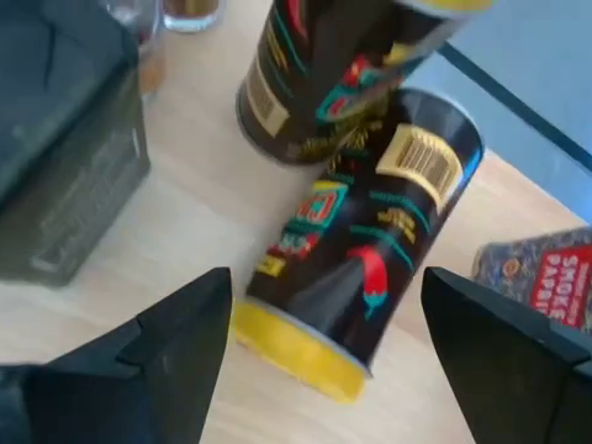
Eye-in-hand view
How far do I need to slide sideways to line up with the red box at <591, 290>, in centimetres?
right 8.6 centimetres
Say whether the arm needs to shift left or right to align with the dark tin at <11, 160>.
left
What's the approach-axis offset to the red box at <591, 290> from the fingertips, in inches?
0.7 inches
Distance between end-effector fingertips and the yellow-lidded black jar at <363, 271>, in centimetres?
1.8 centimetres
